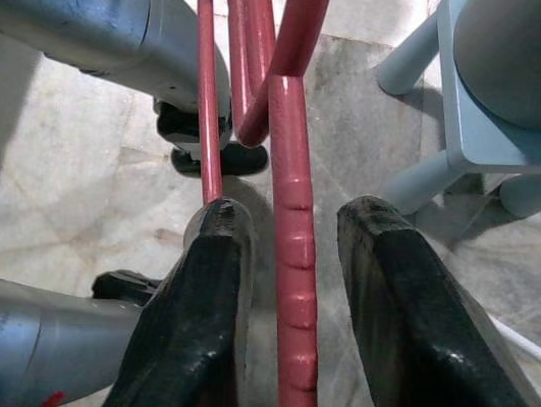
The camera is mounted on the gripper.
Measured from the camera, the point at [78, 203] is 78.3 cm away.
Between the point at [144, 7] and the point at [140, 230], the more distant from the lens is the point at [140, 230].
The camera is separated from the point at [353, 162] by 82.5 cm.
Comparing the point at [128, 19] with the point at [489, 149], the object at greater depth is the point at [489, 149].
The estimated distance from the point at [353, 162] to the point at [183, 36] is 55.5 cm.
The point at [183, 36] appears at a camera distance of 32.5 cm.
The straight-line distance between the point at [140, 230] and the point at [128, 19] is 55.2 cm.
